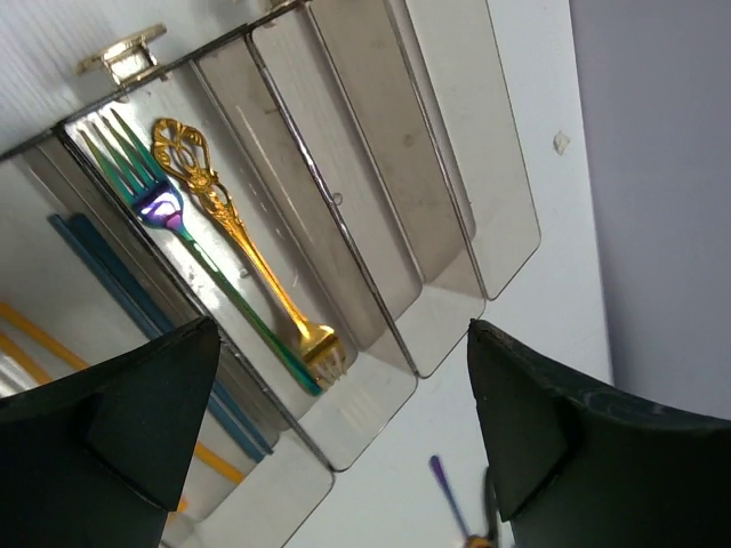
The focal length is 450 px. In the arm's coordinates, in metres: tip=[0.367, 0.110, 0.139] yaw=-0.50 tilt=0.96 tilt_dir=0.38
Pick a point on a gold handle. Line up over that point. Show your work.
Gold handle: pixel (184, 142)
Going straight down, the gripper lands at: (190, 273)
Error right in the image ≈ 0.000 m
Error up in the image ≈ 0.068 m
Image right, in the arm's axes = (cos(yaw), sin(yaw)) = (cos(-0.50), sin(-0.50)) = (0.878, -0.479)
Image up, in the arm's axes = (-sin(yaw), cos(yaw)) = (0.479, 0.878)
Move = error right × image right + error up × image up = 0.000 × (0.878, -0.479) + 0.068 × (0.479, 0.878) = (0.033, 0.060) m
New position = tip + move = (0.367, 0.110) + (0.033, 0.060) = (0.400, 0.170) m
Length of the move = √(0.033² + 0.060²) = 0.068 m
Lined up before moving (within 0.02 m)? 0.068 ≥ 0.02, so no
